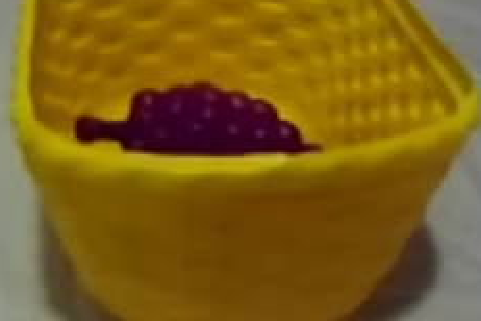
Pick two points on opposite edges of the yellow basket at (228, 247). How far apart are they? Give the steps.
True size ≈ 16.3 cm
Edges: (17, 132), (469, 132)
Apparent size = 469 − 17 = 452 px
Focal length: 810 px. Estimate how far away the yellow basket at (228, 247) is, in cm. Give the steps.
Depth = focal length × true size ÷ apparent size = 810 × 16.3 ÷ 452 = 29.2 cm
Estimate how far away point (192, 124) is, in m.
0.388
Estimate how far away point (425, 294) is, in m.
0.362
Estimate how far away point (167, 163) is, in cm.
25.8
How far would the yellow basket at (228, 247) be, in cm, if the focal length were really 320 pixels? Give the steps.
Depth = focal length × true size ÷ apparent size = 320 × 16.3 ÷ 452 = 11.5 cm
